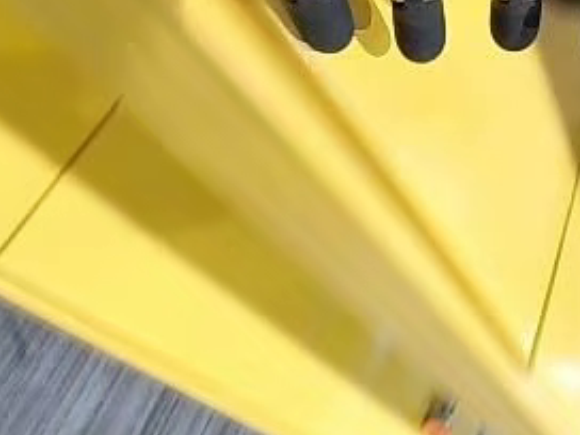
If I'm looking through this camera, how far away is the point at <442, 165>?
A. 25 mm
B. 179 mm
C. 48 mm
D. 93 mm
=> B. 179 mm
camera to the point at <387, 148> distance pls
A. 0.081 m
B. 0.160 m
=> B. 0.160 m
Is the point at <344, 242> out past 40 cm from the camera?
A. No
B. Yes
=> A. No
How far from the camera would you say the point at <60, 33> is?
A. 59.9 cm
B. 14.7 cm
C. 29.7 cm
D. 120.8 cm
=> B. 14.7 cm
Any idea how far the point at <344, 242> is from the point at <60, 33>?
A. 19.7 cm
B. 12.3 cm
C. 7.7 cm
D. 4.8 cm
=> C. 7.7 cm
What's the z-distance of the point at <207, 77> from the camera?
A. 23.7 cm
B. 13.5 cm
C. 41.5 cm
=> B. 13.5 cm
